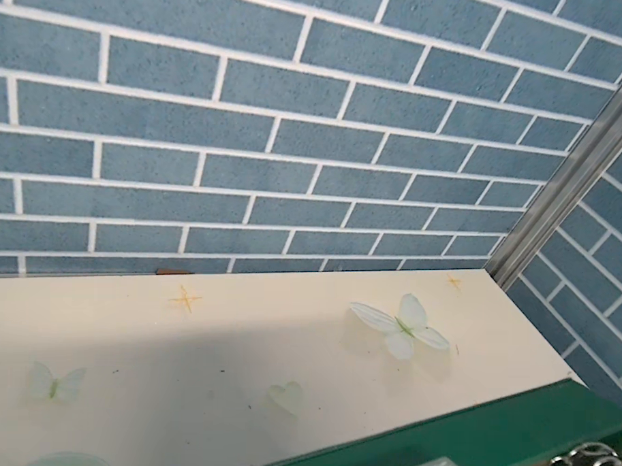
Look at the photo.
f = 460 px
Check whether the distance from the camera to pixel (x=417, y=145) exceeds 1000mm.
no

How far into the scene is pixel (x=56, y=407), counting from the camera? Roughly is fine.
Depth: 314mm.

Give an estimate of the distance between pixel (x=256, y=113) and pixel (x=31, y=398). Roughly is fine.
Just about 281mm.

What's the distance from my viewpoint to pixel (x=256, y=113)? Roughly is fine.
The depth is 405mm.

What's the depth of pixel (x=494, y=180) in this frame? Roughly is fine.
The depth is 604mm.

